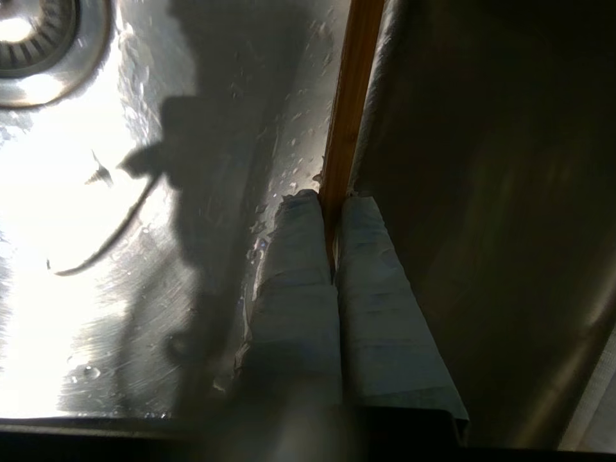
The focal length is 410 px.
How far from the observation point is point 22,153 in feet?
0.76

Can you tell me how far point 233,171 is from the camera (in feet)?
0.91

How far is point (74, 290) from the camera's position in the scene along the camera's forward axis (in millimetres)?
260

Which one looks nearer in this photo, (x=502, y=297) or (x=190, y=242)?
(x=502, y=297)

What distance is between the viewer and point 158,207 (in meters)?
0.27

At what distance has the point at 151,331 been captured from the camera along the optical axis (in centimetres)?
28.4

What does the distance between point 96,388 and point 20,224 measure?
0.404 ft

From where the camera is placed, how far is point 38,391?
0.27 meters

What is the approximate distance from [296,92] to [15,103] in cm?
16.8

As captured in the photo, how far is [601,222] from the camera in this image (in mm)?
163

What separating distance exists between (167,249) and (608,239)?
23.8 centimetres

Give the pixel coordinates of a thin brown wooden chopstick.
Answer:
(348, 97)

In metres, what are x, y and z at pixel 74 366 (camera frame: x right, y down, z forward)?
(-0.159, 0.092, 0.270)

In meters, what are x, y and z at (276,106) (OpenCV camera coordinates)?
(-0.021, -0.083, 0.276)

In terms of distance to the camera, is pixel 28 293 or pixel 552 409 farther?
pixel 28 293

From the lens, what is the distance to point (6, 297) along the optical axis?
243 millimetres

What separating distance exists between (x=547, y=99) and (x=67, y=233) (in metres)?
0.27
